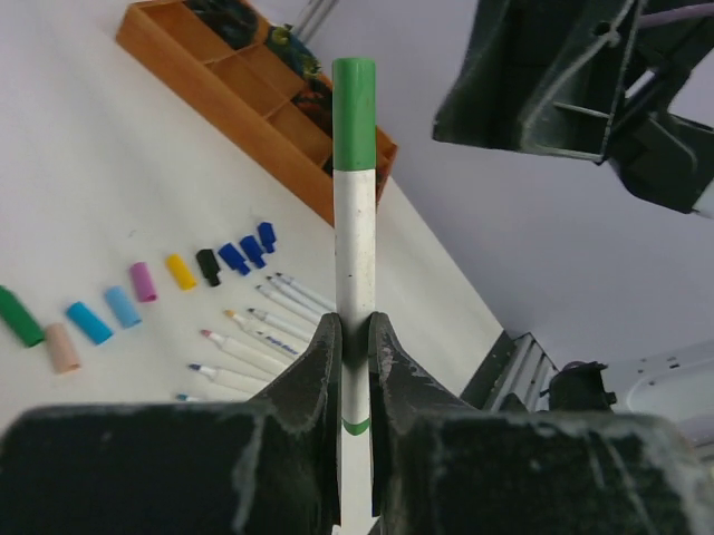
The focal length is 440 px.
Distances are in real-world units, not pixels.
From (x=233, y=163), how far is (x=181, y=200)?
0.341 ft

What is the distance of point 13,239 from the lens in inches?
11.29

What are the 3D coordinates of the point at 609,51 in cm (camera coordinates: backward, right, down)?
(-22.6, 12.9, -11.3)

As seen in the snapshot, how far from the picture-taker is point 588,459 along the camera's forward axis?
3.2cm

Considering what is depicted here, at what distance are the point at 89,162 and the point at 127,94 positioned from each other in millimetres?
117

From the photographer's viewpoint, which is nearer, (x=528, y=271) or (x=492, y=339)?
(x=492, y=339)

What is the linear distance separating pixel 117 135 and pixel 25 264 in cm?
16.7

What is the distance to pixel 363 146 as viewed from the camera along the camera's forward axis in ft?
0.40

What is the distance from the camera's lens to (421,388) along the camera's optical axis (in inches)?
3.35

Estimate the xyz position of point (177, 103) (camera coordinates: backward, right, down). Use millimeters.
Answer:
(-485, -209, -184)

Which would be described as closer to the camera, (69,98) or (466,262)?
(69,98)

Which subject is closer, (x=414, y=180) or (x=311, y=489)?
(x=311, y=489)

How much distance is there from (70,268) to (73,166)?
99 mm

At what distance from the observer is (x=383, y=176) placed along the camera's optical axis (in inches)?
25.16

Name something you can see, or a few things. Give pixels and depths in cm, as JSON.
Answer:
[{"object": "green cap", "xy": [354, 113], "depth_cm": 11.9}, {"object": "white pen", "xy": [357, 245], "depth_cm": 13.1}]

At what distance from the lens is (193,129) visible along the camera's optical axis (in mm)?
477

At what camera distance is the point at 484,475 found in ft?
0.10

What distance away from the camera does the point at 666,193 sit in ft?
1.03
